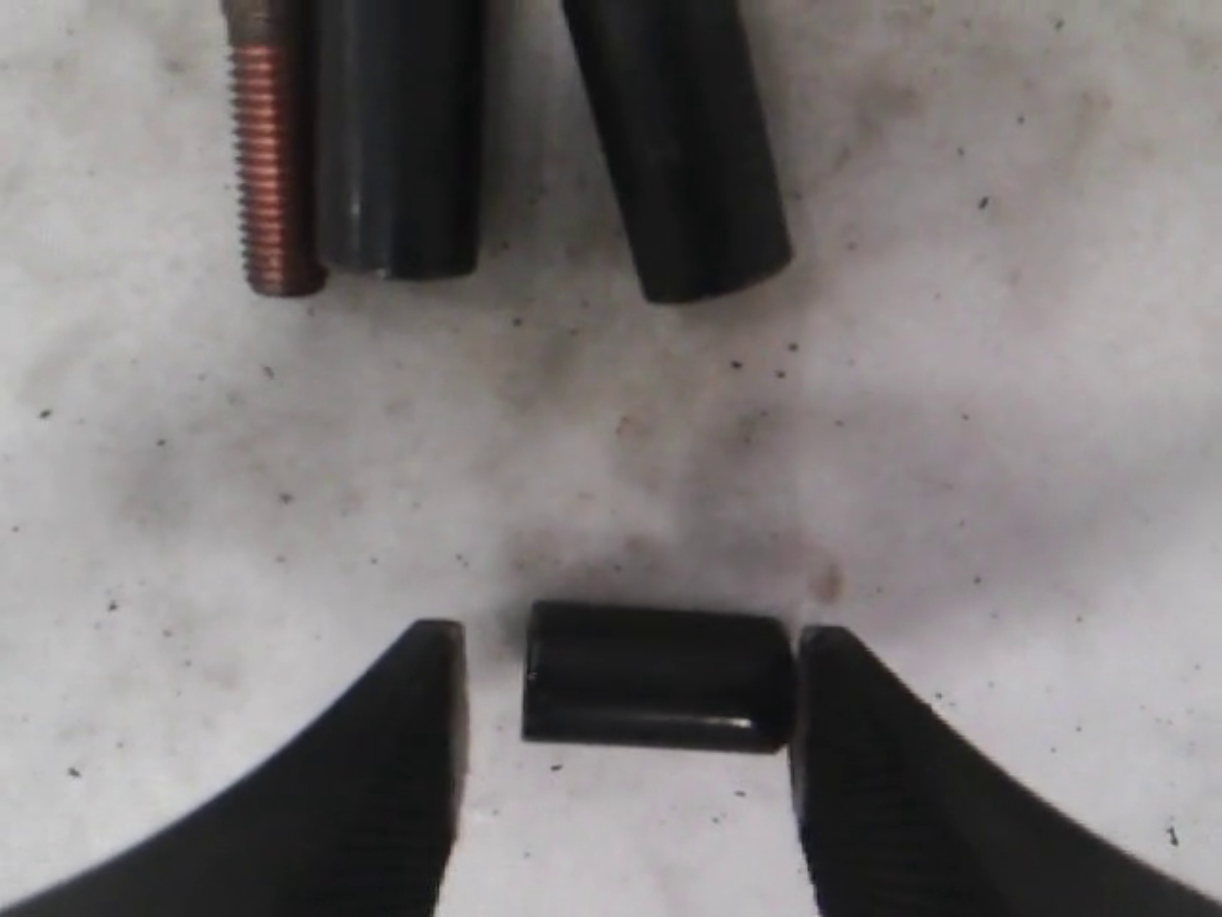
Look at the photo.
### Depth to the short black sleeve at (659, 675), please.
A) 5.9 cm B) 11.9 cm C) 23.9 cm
B

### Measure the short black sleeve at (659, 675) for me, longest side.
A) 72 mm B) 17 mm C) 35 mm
C

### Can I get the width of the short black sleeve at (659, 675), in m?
0.018 m

